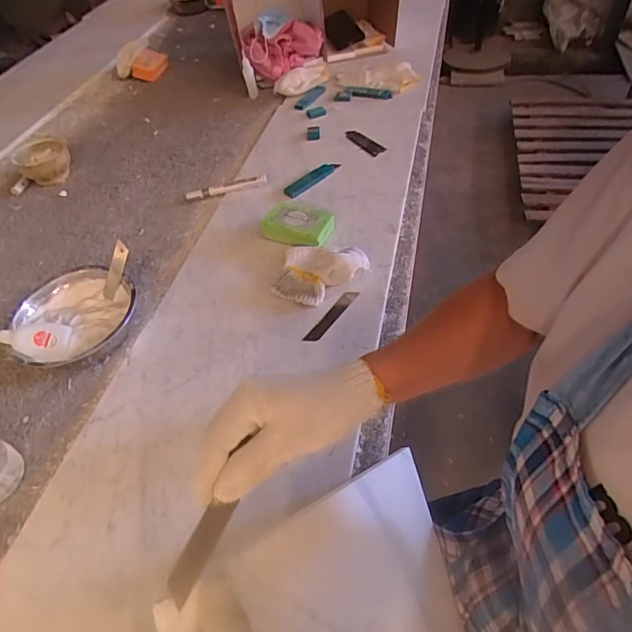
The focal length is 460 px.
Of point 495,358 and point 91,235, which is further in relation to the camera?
point 91,235

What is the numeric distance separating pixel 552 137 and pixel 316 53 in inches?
57.96

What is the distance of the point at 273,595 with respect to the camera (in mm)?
319

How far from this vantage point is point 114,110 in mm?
1029

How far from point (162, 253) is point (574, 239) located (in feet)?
1.881

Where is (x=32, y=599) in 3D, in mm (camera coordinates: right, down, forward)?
(-247, 247, 397)

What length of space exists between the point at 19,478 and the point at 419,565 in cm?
42.2

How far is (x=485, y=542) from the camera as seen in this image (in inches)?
18.09

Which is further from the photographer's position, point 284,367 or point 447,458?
point 447,458

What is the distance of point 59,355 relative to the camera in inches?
21.41

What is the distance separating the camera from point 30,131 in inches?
39.46

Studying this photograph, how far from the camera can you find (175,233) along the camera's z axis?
28.82 inches

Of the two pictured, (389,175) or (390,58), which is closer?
(389,175)

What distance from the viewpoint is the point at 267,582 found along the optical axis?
319 millimetres

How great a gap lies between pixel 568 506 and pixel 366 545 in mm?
216

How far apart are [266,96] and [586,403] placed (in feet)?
3.242

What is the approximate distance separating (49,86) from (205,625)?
1.338m

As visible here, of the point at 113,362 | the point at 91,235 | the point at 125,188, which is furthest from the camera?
the point at 125,188

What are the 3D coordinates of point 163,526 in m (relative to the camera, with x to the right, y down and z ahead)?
(-0.144, 0.198, 0.429)

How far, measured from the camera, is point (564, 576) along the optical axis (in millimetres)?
228

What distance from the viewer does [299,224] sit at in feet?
2.184

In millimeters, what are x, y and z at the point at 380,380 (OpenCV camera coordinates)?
(49, 49, 345)

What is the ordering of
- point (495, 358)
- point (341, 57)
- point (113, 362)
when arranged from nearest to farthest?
point (495, 358), point (113, 362), point (341, 57)
